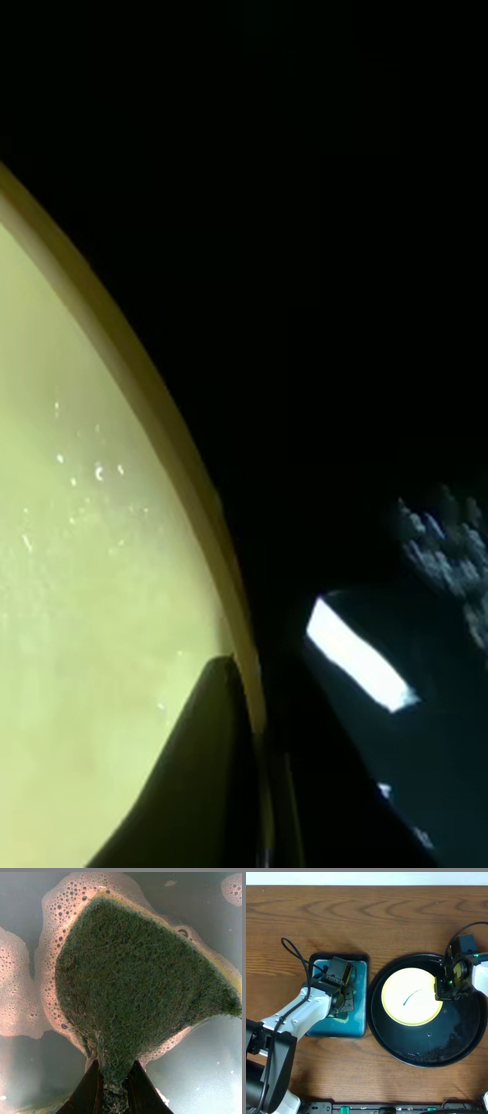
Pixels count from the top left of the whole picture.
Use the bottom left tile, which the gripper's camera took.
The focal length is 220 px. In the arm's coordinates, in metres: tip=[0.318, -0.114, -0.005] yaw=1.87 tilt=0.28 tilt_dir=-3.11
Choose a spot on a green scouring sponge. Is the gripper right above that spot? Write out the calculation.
Green scouring sponge: pixel (140, 986)
Spot straight below the gripper: (113, 1070)
Gap right in the image ≈ 0.009 m
Gap up in the image ≈ 0.039 m
Image right, in the arm's axes = (cos(yaw), sin(yaw)) = (cos(1.87), sin(1.87)) = (-0.295, 0.956)
Image up, in the arm's axes = (-sin(yaw), cos(yaw)) = (-0.956, -0.295)
Move = gap right · image right + gap up · image up = 0.009 · (-0.295, 0.956) + 0.039 · (-0.956, -0.295) = (-0.040, -0.003) m
Goal = tip + move = (0.318, -0.114) + (-0.040, -0.003) = (0.278, -0.117) m
Distance to move = √((-0.040)² + (-0.003)²) = 0.040 m
Lined up (within 0.02 m)? 0.040 ≥ 0.02, so no
